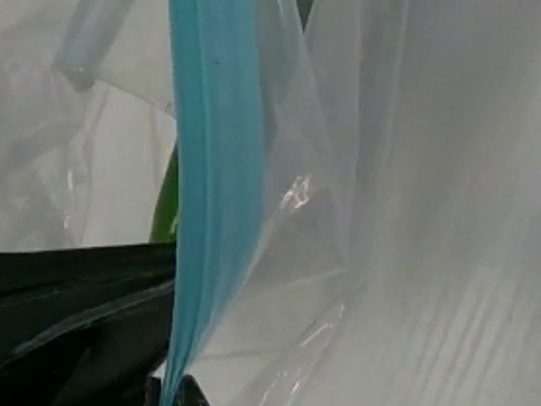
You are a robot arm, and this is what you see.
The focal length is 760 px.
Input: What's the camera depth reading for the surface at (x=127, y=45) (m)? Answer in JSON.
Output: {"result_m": 0.278}
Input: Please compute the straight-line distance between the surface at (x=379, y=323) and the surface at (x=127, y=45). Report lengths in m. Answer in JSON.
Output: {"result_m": 0.132}
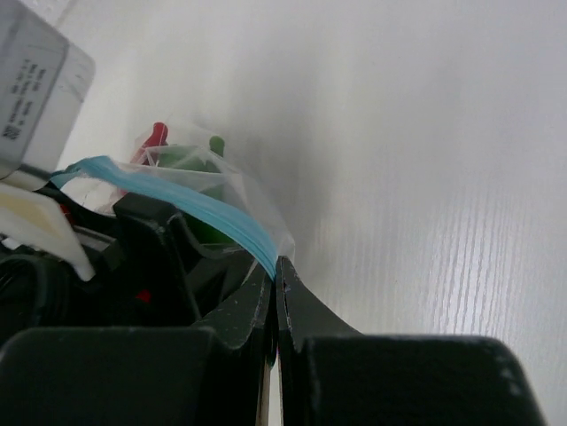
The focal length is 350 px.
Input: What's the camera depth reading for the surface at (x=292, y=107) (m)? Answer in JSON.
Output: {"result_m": 0.260}
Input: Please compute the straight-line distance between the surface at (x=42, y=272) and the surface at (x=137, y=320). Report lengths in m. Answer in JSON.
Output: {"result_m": 0.039}
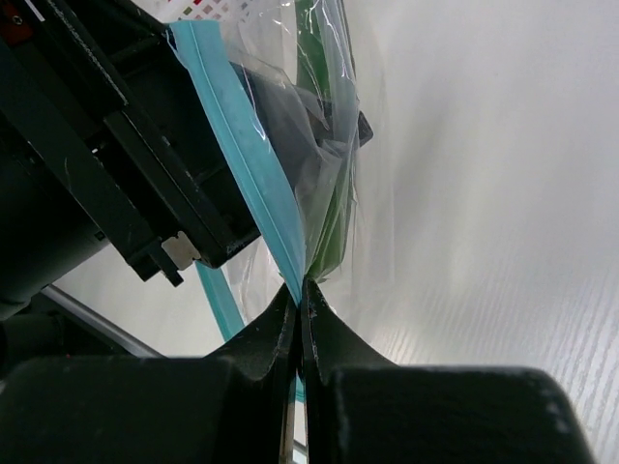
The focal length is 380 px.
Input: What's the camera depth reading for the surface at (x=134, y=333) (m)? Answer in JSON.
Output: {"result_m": 0.371}
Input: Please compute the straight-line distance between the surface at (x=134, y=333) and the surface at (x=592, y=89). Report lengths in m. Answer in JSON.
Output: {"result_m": 0.421}
